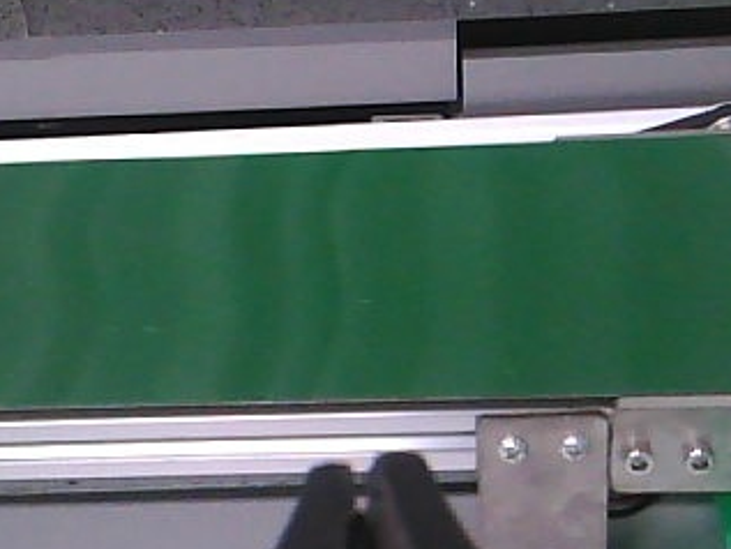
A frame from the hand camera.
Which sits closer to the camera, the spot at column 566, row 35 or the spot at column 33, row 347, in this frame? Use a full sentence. Looking at the spot at column 566, row 35 and the spot at column 33, row 347, the camera sits closer to the spot at column 33, row 347.
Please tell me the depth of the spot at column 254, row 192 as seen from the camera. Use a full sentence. The z-distance from the camera to the spot at column 254, row 192 is 397 millimetres.
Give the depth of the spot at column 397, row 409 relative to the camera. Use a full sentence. The range from the camera to the spot at column 397, row 409 is 294 millimetres.
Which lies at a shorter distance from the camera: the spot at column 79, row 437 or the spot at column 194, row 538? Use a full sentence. Looking at the spot at column 79, row 437 and the spot at column 194, row 538, what sits nearer the lens is the spot at column 79, row 437.
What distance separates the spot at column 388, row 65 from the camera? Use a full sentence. The z-distance from the camera to the spot at column 388, row 65 is 598 millimetres.
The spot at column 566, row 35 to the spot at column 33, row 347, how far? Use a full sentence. The 3D distance between the spot at column 566, row 35 and the spot at column 33, row 347 comes to 368 millimetres.
